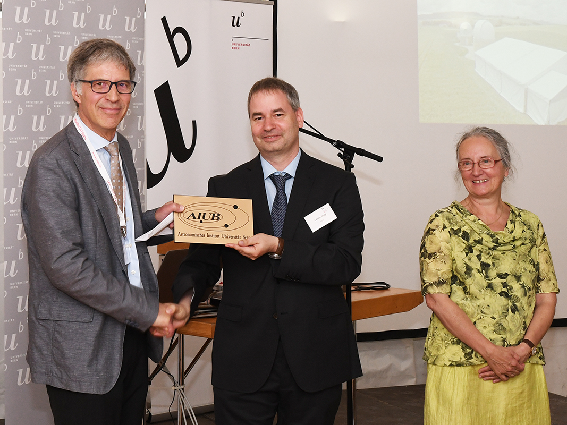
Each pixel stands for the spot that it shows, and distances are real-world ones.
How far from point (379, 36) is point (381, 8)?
22cm

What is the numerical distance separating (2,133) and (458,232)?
306 cm

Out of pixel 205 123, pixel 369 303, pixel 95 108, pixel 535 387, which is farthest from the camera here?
pixel 205 123

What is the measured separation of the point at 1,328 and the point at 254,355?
2.73m

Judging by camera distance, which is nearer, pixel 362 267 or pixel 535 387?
pixel 535 387

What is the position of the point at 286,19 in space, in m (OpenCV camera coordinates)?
(0.02, -1.52, 4.56)

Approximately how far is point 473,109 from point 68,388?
420 centimetres

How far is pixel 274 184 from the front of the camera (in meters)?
2.12

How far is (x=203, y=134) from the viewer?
4.20 metres

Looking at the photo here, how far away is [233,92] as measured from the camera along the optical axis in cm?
428

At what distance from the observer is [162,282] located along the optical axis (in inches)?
117

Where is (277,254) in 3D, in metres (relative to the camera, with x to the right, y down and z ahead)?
(-0.02, 0.14, 1.92)

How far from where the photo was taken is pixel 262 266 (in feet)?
6.67

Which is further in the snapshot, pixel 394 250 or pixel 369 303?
pixel 394 250

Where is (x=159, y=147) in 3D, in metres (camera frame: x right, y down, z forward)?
(-0.87, -0.45, 4.09)

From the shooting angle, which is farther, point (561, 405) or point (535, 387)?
point (561, 405)

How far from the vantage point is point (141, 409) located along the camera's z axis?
6.55 feet

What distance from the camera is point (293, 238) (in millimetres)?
2006

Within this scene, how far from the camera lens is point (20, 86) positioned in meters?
3.29

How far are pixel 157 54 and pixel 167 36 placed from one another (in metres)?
0.15

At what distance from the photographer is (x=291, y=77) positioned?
4601mm

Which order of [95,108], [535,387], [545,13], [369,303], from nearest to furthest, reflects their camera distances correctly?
[95,108]
[535,387]
[369,303]
[545,13]

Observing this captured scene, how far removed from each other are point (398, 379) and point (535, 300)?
9.40 ft
